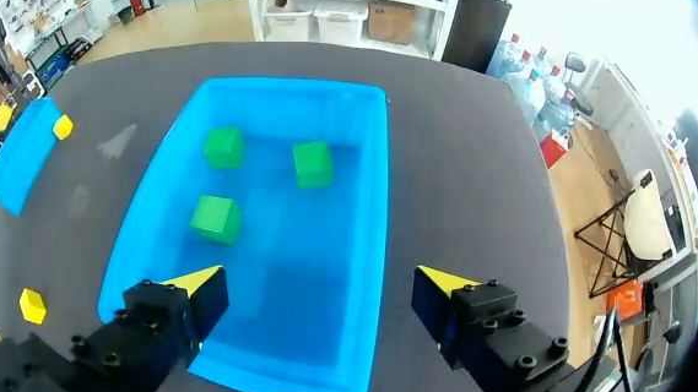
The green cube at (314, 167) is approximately 29 mm in width.
